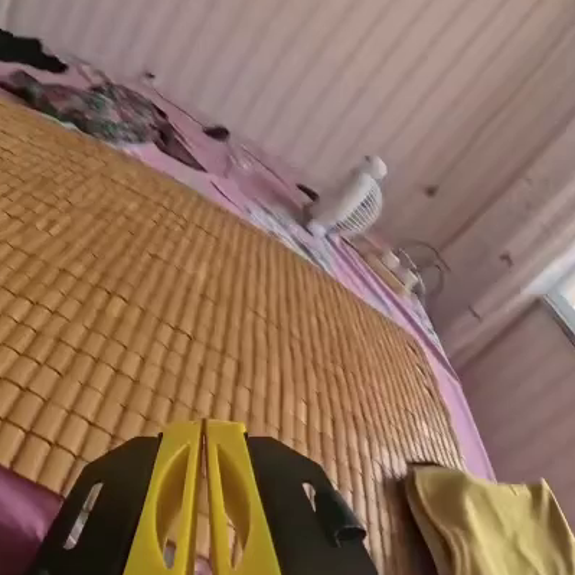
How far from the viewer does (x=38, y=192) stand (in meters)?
0.568

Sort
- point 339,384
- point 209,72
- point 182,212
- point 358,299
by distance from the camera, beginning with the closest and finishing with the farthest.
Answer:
1. point 339,384
2. point 182,212
3. point 358,299
4. point 209,72

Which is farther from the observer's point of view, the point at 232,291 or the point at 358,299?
the point at 358,299

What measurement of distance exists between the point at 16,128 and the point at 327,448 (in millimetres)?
842

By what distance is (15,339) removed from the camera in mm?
326

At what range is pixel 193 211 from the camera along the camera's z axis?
844mm

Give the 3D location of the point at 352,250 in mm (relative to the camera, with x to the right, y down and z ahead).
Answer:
(222, -133, 1426)

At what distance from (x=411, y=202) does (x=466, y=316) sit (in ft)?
2.100

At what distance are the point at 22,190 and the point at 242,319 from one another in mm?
399

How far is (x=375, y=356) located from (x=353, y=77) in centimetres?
150.8

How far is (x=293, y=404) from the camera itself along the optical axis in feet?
1.710

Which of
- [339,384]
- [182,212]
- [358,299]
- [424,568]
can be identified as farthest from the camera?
[358,299]

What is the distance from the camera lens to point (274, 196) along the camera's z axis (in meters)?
1.334

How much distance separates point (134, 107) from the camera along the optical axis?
1.042 meters

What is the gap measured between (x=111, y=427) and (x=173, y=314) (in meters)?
0.211

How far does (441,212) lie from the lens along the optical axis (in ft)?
6.908

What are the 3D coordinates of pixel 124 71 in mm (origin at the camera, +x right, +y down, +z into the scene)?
(-687, -1068, 1740)

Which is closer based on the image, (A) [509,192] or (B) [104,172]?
(B) [104,172]

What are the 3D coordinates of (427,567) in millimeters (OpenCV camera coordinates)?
(206, 345, 436)

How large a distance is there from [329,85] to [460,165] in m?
0.726

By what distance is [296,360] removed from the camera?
0.612 m

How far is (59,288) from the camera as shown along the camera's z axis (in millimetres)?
421

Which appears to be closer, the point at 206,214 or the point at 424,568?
the point at 424,568
